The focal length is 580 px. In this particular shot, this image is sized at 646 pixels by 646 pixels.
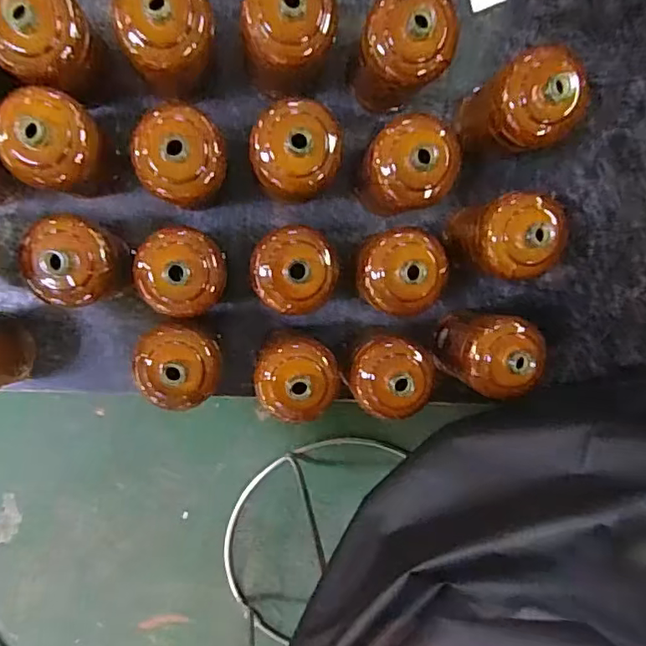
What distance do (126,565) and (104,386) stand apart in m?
0.325

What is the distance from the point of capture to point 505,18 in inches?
29.79

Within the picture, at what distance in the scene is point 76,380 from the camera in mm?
736

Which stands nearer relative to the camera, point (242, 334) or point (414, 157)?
point (414, 157)

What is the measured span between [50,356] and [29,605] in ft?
1.423

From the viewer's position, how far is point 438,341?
2.496ft

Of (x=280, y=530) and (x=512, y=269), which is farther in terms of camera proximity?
(x=280, y=530)

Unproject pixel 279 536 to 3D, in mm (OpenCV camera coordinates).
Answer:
(-70, 345, 899)

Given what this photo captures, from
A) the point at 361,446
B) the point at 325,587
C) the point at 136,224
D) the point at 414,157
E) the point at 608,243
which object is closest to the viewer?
the point at 325,587

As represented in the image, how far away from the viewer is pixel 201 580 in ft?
2.876

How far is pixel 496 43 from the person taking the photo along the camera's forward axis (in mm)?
760

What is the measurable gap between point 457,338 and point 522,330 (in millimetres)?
74

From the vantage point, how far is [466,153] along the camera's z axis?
0.758 meters

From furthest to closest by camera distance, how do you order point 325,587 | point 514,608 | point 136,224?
point 136,224
point 325,587
point 514,608

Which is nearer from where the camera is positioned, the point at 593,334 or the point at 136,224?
the point at 136,224

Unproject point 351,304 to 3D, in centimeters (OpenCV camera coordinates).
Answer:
(3.7, -2.3, 77.4)

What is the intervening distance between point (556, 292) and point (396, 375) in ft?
1.014

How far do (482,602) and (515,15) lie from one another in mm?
688

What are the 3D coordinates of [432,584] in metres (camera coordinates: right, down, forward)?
(0.076, 0.183, 0.391)

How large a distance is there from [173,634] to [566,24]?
3.377 ft

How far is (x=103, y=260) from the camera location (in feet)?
1.900

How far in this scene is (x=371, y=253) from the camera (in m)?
0.634

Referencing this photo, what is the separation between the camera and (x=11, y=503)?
0.825 m
